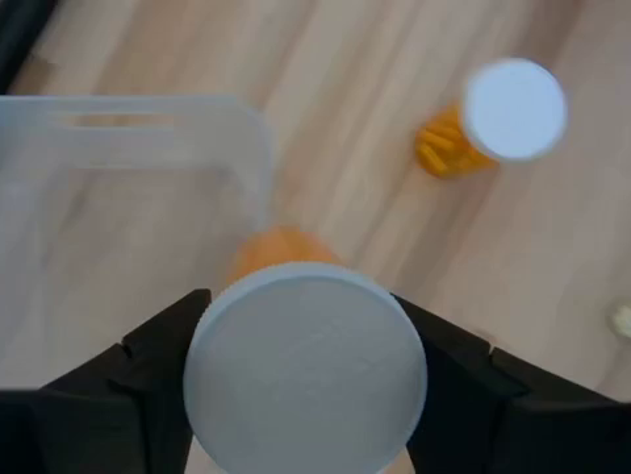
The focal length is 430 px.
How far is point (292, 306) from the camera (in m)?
0.074
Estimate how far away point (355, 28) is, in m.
0.249
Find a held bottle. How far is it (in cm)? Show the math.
Location: (304, 362)
Opposite edges: (204, 314), (408, 440)
Size in pixels = √((408 − 204)² + (440 − 314)²) = 240 px
Real size ≈ 4.4 cm
Distance from the camera = focal length × real size ÷ size in pixels = 430 × 4.4 ÷ 240 = 7.9 cm
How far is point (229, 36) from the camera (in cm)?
24.5
